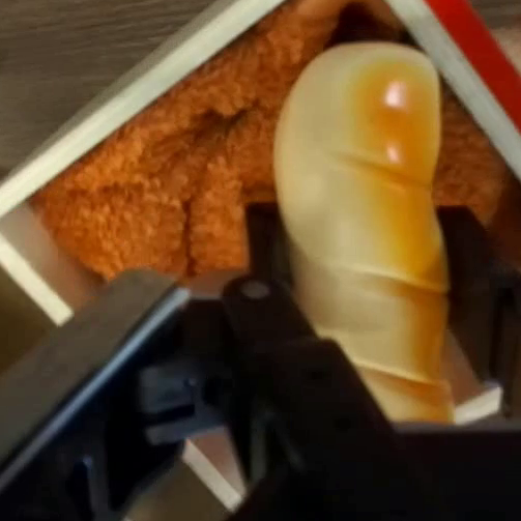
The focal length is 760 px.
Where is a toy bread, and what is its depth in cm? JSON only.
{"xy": [359, 141], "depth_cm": 14.2}
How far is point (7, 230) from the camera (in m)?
0.21
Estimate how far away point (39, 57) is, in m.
0.26
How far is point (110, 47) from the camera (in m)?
0.25
